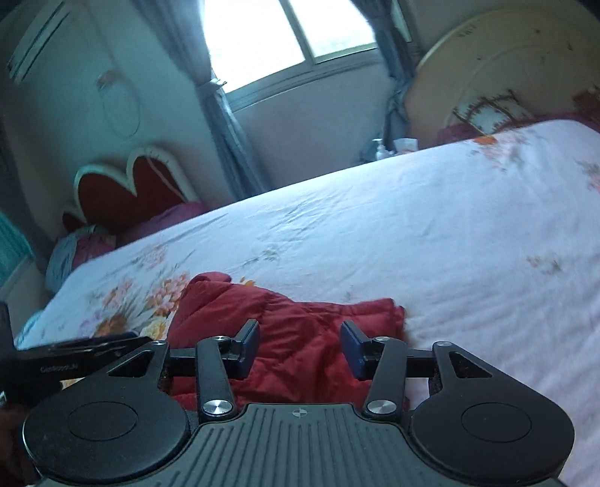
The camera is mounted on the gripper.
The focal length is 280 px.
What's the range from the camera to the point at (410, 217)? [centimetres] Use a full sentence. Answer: Measured from the camera, the point at (410, 217) is 40.9 cm away.
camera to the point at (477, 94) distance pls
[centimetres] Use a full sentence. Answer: The point at (477, 94) appears at a camera distance of 107.3 cm.
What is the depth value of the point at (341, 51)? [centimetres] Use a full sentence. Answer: The point at (341, 51) lies at roughly 115.7 cm from the camera.
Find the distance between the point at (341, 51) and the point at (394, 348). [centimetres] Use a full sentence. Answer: The vector from the point at (341, 51) to the point at (394, 348) has a length of 155.8 cm.
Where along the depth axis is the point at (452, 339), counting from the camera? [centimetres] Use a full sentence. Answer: In camera coordinates, the point at (452, 339) has a depth of 24.5 cm.
